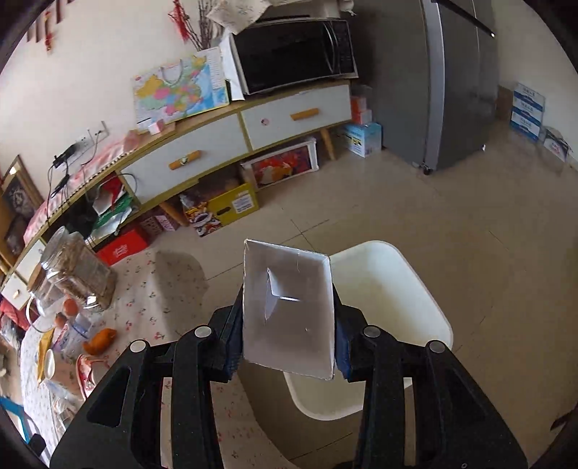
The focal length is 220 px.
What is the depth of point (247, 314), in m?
0.09
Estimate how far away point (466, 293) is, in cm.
47.1
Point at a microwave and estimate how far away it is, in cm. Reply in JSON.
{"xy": [296, 51], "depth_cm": 57.2}
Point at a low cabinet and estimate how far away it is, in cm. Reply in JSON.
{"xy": [235, 137], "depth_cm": 73.9}
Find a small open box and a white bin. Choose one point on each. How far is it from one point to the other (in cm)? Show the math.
Small open box: pixel (287, 307), depth ≈ 9.2 cm
White bin: pixel (390, 318), depth ≈ 39.2 cm
Difference across the image ≈ 24.4 cm
Depth difference = 39.2 - 9.2 = 30.0 cm
Total distance = √(difference across the image² + depth difference²) = √(24.4² + 30.0²) = 38.7 cm
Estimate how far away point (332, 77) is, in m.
0.72
